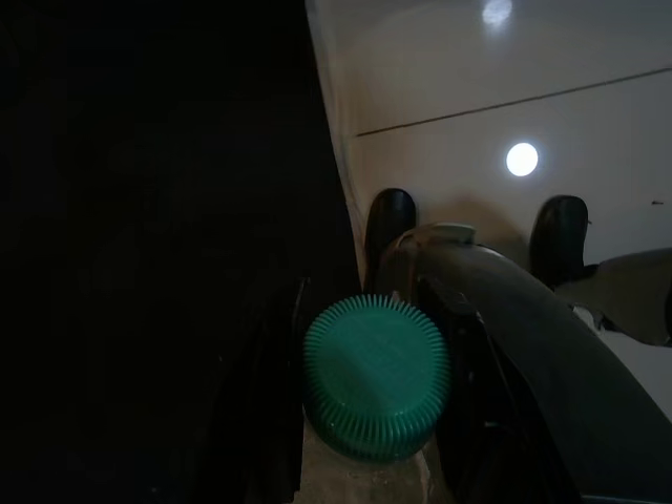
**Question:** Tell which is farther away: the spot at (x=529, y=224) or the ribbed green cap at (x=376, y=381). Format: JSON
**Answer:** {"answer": "spot at (x=529, y=224)"}

